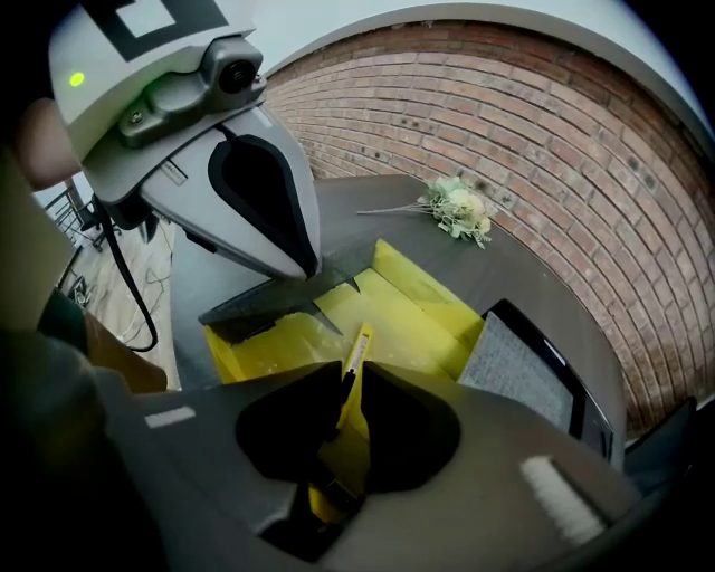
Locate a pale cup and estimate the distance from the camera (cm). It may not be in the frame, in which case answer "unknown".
unknown
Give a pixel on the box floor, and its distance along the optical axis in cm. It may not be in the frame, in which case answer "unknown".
(402, 308), 19.2 cm
